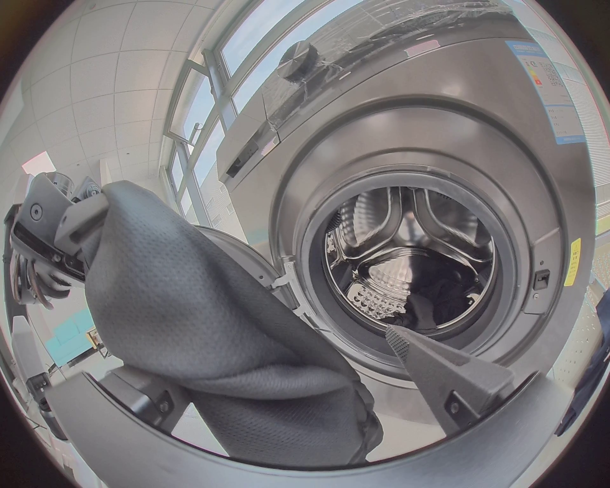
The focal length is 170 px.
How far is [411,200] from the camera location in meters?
0.374

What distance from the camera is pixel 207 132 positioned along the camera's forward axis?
62.01 inches

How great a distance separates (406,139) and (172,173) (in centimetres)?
432.0

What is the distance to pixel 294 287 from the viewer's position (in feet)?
1.092

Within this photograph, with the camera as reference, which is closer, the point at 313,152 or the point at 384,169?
the point at 384,169

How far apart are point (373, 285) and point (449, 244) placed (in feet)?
0.909

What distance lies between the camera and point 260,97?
0.201 metres

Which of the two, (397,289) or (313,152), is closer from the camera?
(313,152)

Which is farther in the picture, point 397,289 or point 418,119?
point 397,289

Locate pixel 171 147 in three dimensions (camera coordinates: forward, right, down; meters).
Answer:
(2.400, -2.648, -1.904)

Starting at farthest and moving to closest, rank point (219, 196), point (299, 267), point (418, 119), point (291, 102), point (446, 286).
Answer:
1. point (219, 196)
2. point (446, 286)
3. point (299, 267)
4. point (291, 102)
5. point (418, 119)

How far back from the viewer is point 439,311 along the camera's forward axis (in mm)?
314

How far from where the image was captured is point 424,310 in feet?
0.980

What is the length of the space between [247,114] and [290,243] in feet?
0.801

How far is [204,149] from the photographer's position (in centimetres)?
179.6

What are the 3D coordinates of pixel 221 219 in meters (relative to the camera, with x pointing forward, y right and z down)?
(2.115, -1.159, -0.332)

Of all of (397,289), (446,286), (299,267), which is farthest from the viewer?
(397,289)

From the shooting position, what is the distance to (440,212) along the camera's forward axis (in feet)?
1.116

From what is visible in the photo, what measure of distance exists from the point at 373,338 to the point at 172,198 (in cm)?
427.5

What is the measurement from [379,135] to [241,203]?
0.292 metres

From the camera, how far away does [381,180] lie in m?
0.162

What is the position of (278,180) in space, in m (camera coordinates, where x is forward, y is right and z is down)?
(0.249, -0.042, -0.100)

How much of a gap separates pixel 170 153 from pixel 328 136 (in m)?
4.079
